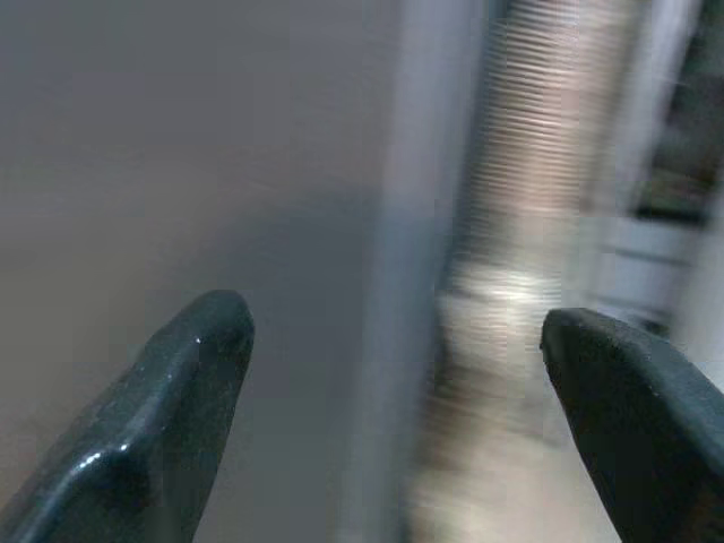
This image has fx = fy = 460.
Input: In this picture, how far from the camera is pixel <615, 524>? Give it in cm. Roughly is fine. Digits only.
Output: 7
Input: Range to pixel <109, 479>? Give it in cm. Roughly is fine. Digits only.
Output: 5
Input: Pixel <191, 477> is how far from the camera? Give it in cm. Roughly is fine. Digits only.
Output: 7
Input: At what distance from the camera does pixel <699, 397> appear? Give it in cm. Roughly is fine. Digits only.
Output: 6
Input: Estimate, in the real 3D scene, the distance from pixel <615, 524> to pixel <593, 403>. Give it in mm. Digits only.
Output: 19
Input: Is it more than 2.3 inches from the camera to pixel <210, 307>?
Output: Yes.
